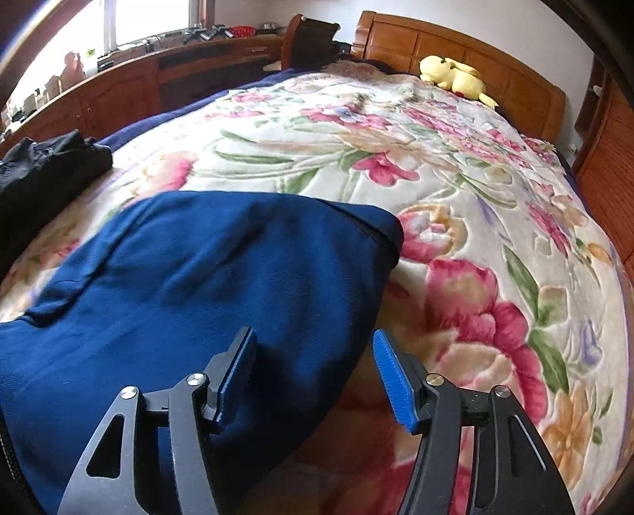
Can you tell how far the spot at 344,296 is from the camera, in mm? A rough figure will do. Tell me briefly. That's 144 millimeters.
Is the spot at 115,260 or is the spot at 441,300 the farther one from the camera? Tell me briefly. the spot at 441,300
How far is the spot at 367,220 beyond the spot at 251,365 as seen from the camera, in mm? A rough figure will do. Tell me briefly. Something like 78 millimeters.
Which is the more faraway one, the spot at 151,136 or the spot at 246,467? Tell me briefly. The more distant is the spot at 151,136.
Can you measure the spot at 441,300 to the spot at 115,260, in mm? A rough figure will do. Tell me briefly. That's roughly 271 millimeters.
